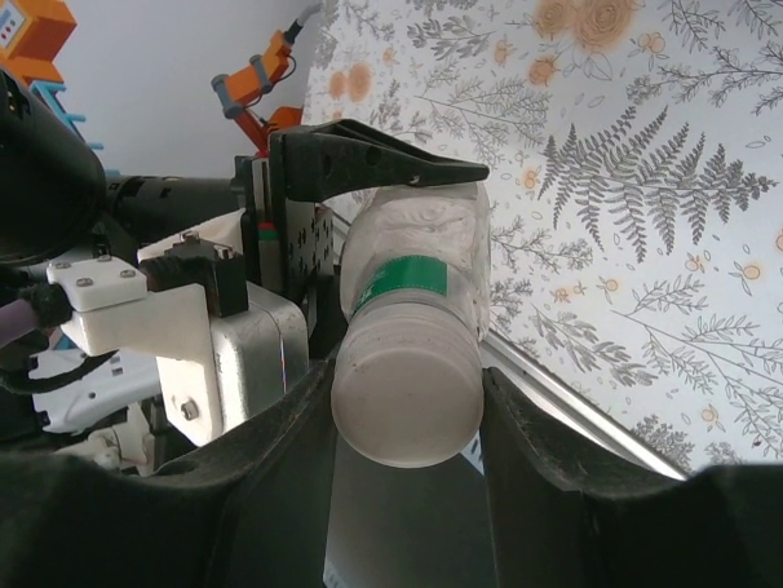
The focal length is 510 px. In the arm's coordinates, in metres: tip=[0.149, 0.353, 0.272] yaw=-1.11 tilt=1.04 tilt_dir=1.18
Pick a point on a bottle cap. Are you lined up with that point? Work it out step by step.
Bottle cap: pixel (406, 419)
Where the gripper would land, going straight down: (721, 297)
Offset right in the picture ≈ 0.015 m (measured parallel to the ground, though from here the point appears left of the landing spot)
Offset up in the picture ≈ -0.006 m
Picture right, in the arm's axes = (cos(yaw), sin(yaw)) = (cos(-1.11), sin(-1.11)) = (0.445, -0.896)
Picture up, in the arm's axes = (-sin(yaw), cos(yaw)) = (0.896, 0.445)
Move = offset right · picture right + offset up · picture up = 0.015 · (0.445, -0.896) + (-0.006) · (0.896, 0.445) = (0.001, -0.016) m
New position = tip + move = (0.149, 0.353) + (0.001, -0.016) = (0.150, 0.337) m
Distance to move = √(0.001² + (-0.016)²) = 0.016 m
Lined up (within 0.02 m)? 0.016 < 0.02, so yes
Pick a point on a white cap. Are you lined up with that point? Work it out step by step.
White cap: pixel (403, 388)
Where the gripper would land, going straight down: (721, 297)
Offset right in the picture ≈ 0.016 m (measured parallel to the ground, though from here the point appears left of the landing spot)
Offset up in the picture ≈ 0.002 m
Picture right, in the arm's axes = (cos(yaw), sin(yaw)) = (cos(-1.11), sin(-1.11)) = (0.445, -0.896)
Picture up, in the arm's axes = (-sin(yaw), cos(yaw)) = (0.896, 0.445)
Move = offset right · picture right + offset up · picture up = 0.016 · (0.445, -0.896) + 0.002 · (0.896, 0.445) = (0.009, -0.013) m
New position = tip + move = (0.149, 0.353) + (0.009, -0.013) = (0.158, 0.340) m
Distance to move = √(0.009² + (-0.013)²) = 0.016 m
Lined up (within 0.02 m)? 0.016 < 0.02, so yes
